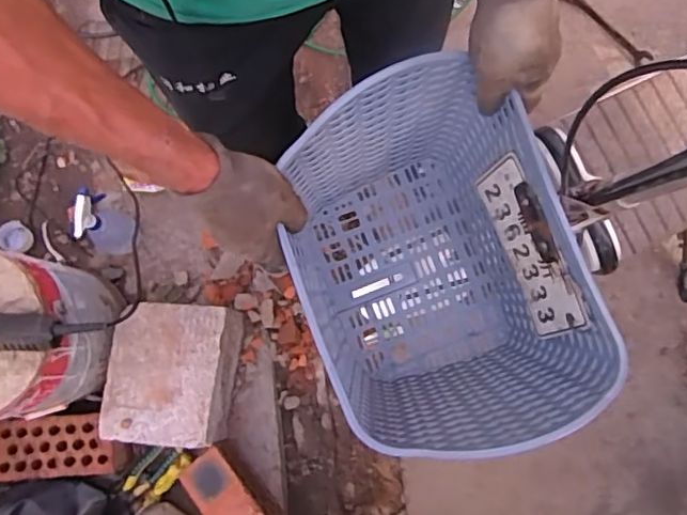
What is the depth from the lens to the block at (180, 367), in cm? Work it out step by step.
Edges: (175, 303), (175, 448)
Real span across the line of sight ≈ 27.3 cm
Span in pixels = 448 - 303 = 145 px
Focal length ≈ 600 px
Distance = focal length * real span / span in pixels = 600 * 27.3 / 145 = 113.0 cm
